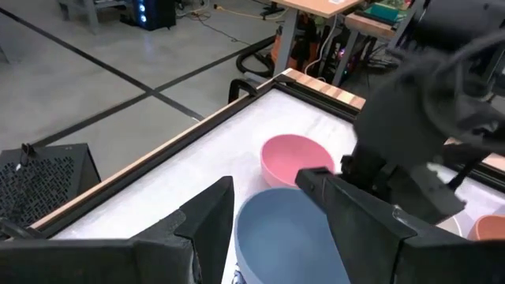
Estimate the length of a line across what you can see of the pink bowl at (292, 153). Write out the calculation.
Physical size ~ 14.9 cm
Edges: (261, 160), (332, 160)
Apparent size = 332 - 261 = 71 px
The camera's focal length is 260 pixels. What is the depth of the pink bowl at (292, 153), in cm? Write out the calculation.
Distance = focal length * physical size / apparent size = 260 * 14.9 / 71 = 54.6 cm
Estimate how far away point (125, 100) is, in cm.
240.2
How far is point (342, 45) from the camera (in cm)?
306.4
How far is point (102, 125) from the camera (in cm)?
208.6
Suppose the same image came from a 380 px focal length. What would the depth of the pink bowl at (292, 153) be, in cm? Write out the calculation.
Distance = focal length * physical size / apparent size = 380 * 14.9 / 71 = 79.7 cm
